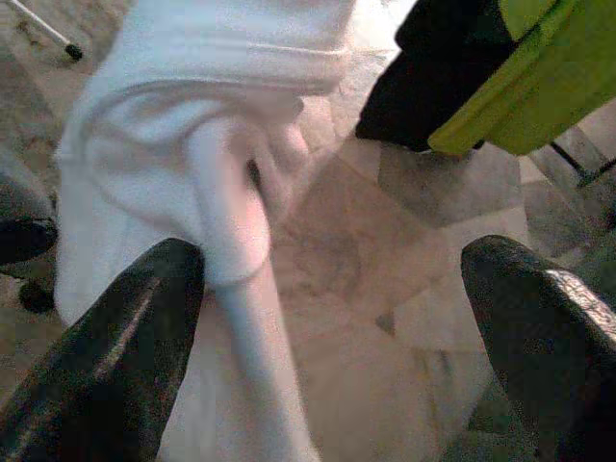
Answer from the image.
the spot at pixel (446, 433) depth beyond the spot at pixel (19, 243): 404 mm
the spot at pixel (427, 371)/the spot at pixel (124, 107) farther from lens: The spot at pixel (427, 371)
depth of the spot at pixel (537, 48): 602 mm
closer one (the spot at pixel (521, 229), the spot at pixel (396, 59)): The spot at pixel (396, 59)
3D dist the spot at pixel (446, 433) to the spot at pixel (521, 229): 527 mm
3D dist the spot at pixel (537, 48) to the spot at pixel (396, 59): 275 mm
